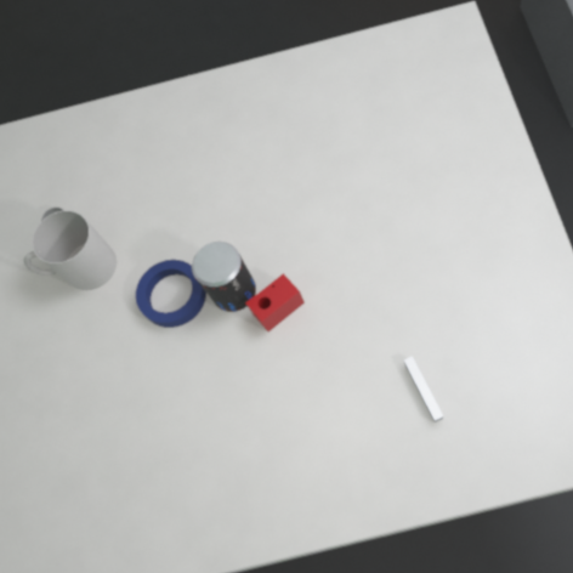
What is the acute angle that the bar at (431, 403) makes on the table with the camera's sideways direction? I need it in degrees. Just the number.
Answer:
68
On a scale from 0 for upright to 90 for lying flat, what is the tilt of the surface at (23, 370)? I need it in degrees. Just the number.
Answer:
90
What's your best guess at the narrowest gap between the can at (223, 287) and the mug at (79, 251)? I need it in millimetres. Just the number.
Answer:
174
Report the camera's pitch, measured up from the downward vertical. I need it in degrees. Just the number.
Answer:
26
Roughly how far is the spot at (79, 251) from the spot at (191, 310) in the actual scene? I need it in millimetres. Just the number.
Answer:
246
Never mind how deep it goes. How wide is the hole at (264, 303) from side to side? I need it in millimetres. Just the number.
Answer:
21
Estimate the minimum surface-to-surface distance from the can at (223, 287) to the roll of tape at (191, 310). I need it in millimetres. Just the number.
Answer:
9
